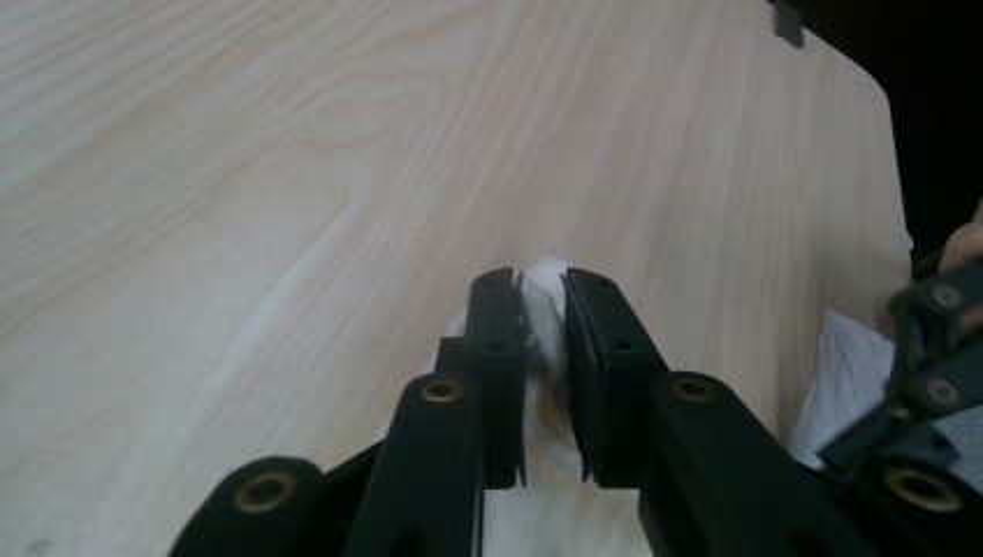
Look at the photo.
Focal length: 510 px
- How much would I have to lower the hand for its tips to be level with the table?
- The tips are 1.3 in up.
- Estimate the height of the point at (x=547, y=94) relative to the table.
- Its height is 0.0 in.
